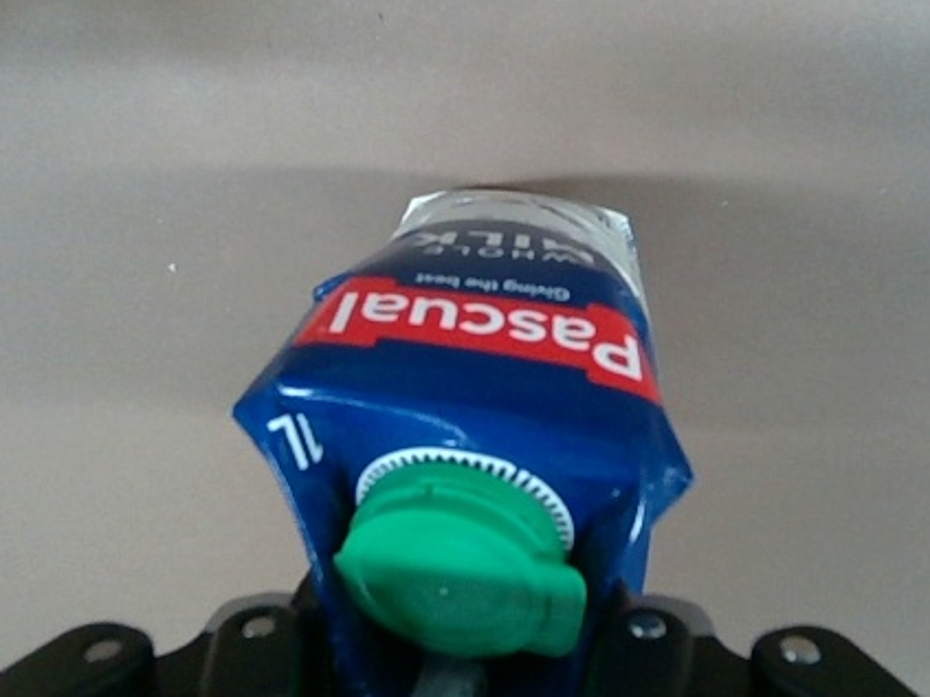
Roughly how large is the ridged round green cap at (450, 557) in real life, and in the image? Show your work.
Physical size ≈ 3.4 cm
Edge pixels: (357, 511), (579, 622)
Size in the image = √((579 - 357)² + (622 - 511)²) = 248 px
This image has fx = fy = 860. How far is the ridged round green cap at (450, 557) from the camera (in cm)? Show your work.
Depth = focal length × physical size / size in the image = 860 × 3.4 / 248 = 11.8 cm
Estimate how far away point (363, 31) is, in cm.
30.2
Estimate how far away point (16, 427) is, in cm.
34.7
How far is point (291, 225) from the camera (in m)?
0.321
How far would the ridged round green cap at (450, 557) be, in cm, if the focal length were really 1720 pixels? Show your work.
Depth = focal length × physical size / size in the image = 1720 × 3.4 / 248 = 23.6 cm
